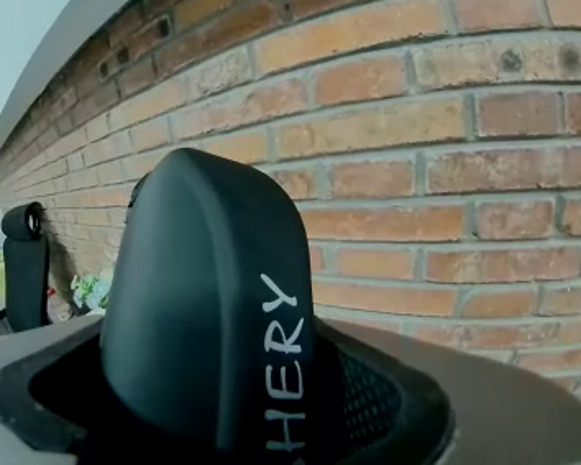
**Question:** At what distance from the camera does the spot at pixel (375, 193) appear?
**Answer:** 324 mm.

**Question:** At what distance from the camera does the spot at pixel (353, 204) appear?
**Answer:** 338 mm.

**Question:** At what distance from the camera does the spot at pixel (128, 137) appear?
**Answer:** 411 mm.

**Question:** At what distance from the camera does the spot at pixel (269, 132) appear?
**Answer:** 329 mm.

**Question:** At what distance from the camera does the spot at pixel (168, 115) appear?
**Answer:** 364 mm.

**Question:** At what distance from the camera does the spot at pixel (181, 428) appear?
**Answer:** 70 mm.

